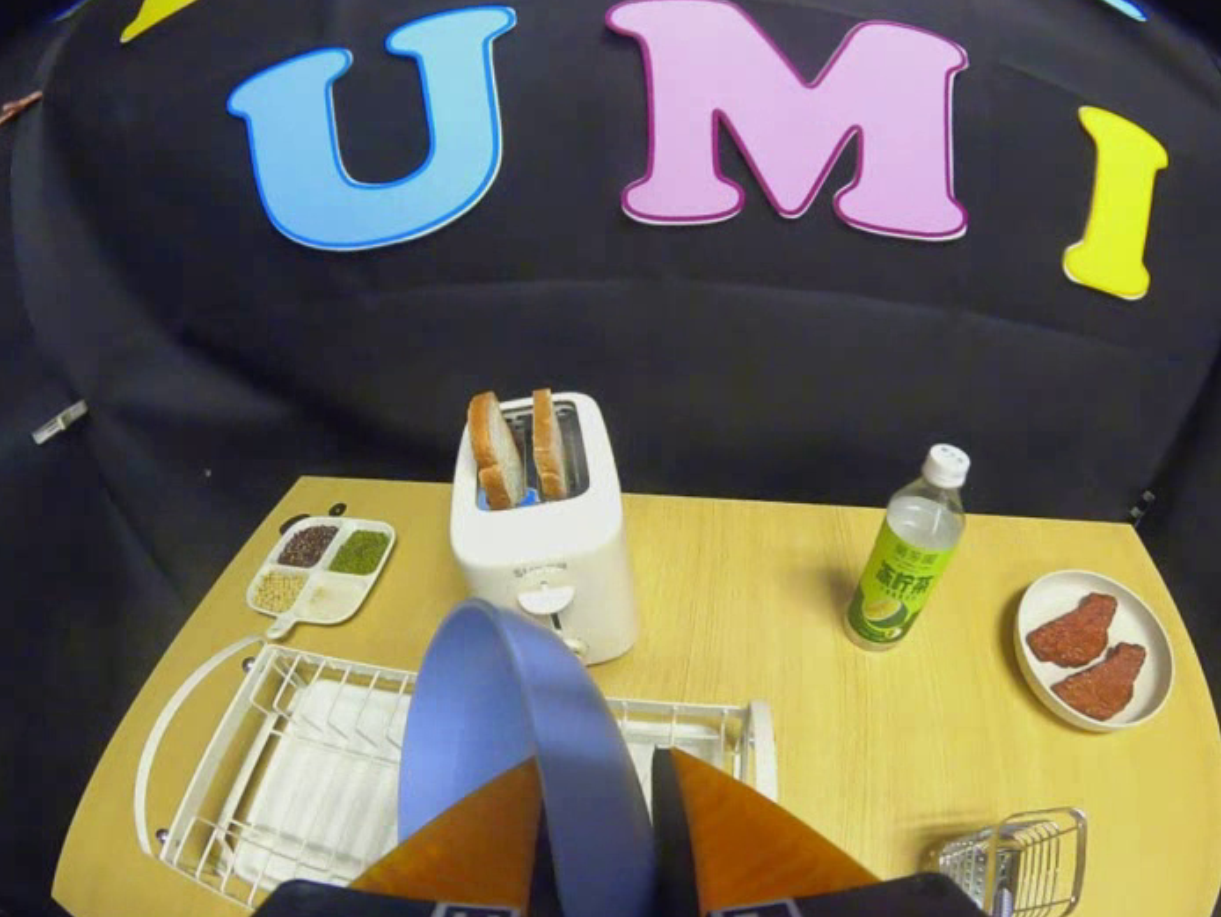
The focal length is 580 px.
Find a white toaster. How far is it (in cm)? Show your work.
Location: (546, 548)
Opposite edges: (453, 546), (623, 521)
Size in pixels = sqrt((623 - 453)^2 + (546 - 521)^2) = 172 px
Real size ≈ 11.2 cm
Depth = focal length * real size / size in pixels = 580 * 11.2 / 172 = 37.8 cm
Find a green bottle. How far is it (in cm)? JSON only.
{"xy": [922, 525], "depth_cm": 36.0}
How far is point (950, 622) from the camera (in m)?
0.471
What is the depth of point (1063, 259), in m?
0.424
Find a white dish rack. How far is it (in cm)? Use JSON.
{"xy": [289, 794], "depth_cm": 35.6}
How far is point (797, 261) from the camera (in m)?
0.481
